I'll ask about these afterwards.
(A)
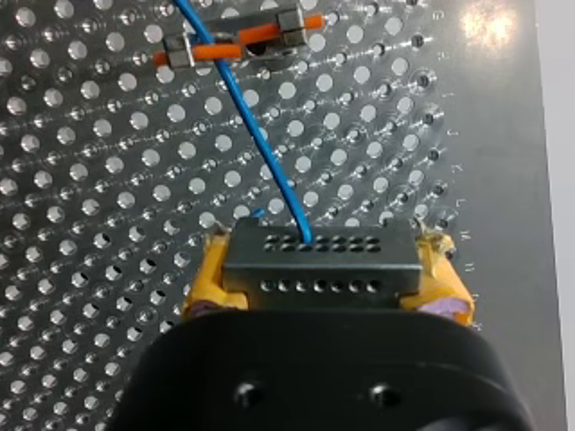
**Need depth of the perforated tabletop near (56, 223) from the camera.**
approximately 31.5 centimeters

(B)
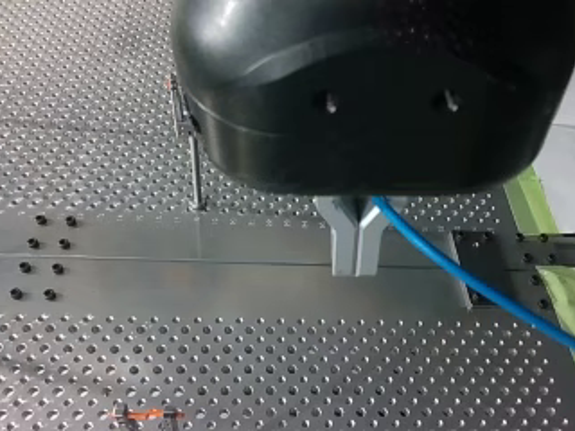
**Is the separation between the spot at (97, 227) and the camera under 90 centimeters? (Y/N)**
Y

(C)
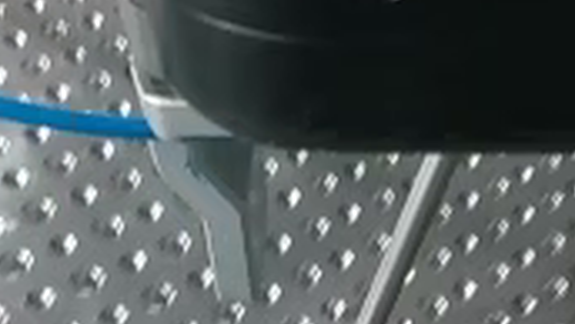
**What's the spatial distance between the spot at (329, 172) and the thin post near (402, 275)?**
approximately 8.0 centimeters

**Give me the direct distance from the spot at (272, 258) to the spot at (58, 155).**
approximately 7.4 centimeters

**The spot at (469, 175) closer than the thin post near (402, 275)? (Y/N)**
N

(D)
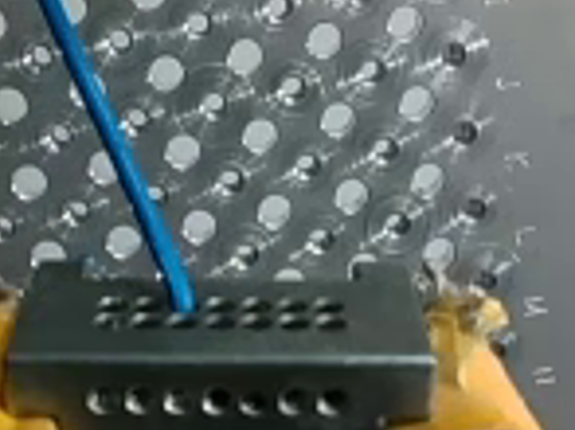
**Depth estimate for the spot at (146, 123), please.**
approximately 32.0 centimeters

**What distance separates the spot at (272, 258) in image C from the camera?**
approximately 30.7 centimeters

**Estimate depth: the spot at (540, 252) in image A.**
approximately 33.2 centimeters

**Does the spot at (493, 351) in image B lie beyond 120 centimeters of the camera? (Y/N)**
N

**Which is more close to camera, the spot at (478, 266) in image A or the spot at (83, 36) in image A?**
the spot at (83, 36) in image A

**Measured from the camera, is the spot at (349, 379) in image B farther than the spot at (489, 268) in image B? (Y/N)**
N

